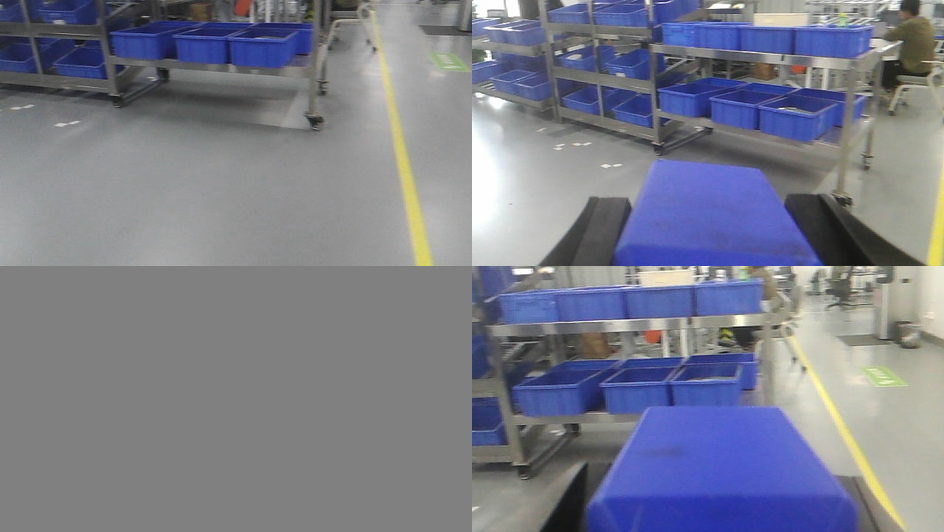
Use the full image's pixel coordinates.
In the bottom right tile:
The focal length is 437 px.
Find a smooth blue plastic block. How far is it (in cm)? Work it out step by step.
Location: (719, 514)
Edge pixels: (588, 522), (856, 522)
Apparent span = 856 − 588 = 268 px
True span ≈ 4.2 cm
Distance = focal length × true span / apparent span = 437 × 4.2 / 268 = 6.8 cm
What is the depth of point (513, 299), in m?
2.254
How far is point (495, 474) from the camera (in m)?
2.511
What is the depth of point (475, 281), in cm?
220.2
